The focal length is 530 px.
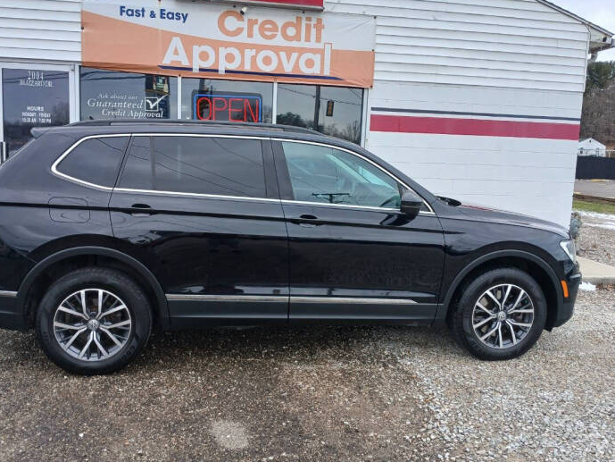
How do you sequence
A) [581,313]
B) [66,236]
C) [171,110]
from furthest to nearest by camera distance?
[171,110], [581,313], [66,236]

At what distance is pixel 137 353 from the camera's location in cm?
378

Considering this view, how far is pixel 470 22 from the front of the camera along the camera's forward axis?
8.41m

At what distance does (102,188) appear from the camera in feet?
12.2

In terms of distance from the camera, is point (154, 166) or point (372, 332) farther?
point (372, 332)

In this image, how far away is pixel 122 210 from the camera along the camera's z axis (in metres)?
3.68

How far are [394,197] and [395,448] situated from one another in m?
1.83

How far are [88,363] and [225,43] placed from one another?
5.51 metres

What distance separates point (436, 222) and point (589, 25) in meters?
6.58

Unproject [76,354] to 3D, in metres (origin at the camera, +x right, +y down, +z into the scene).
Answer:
(-1.64, 0.87, 3.70)

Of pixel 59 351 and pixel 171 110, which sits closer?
pixel 59 351

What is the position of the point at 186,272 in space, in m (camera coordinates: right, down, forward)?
(-0.87, 0.30, 3.78)

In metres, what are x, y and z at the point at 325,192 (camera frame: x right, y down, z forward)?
(0.13, -0.29, 4.04)

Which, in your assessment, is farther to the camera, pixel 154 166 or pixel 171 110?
pixel 171 110

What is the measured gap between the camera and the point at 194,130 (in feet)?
13.0

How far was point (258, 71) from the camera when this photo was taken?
7.91m

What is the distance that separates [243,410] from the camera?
11.1 feet

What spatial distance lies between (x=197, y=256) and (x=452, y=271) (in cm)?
193

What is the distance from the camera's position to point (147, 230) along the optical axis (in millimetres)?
3687

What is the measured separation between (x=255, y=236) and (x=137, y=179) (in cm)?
95

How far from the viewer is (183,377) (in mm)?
3809

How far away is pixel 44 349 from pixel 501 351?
3.45m

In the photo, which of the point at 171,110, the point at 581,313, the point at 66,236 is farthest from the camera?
the point at 171,110
